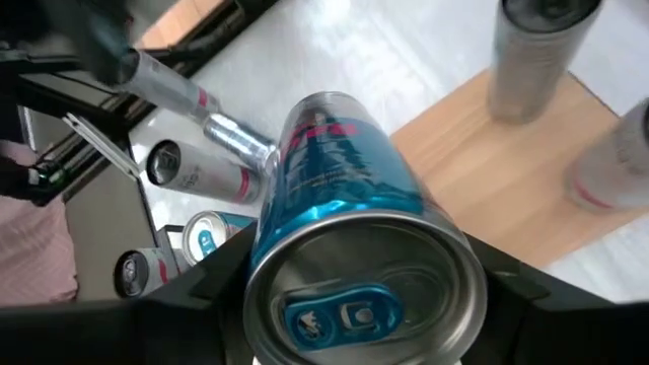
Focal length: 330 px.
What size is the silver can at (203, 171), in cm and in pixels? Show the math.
Actual span ≈ 15.2 cm
Endpoints: (147, 159), (260, 184)
Span in the image = √((260 - 147)² + (184 - 159)²) = 116 px
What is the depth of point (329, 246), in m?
0.065
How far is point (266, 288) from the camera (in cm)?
6.8
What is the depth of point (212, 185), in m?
0.407
